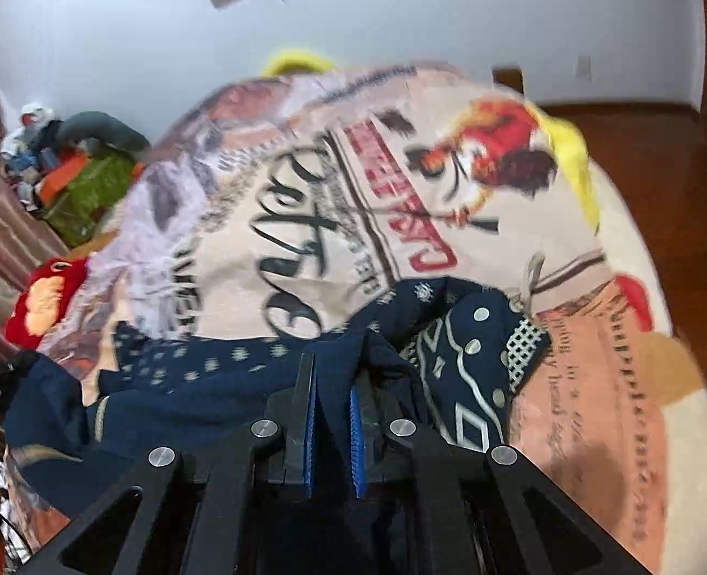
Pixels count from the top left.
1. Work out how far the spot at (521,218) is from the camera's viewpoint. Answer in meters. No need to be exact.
0.25 m
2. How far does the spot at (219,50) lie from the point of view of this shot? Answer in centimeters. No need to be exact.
104 cm
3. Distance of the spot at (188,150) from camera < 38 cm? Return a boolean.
False
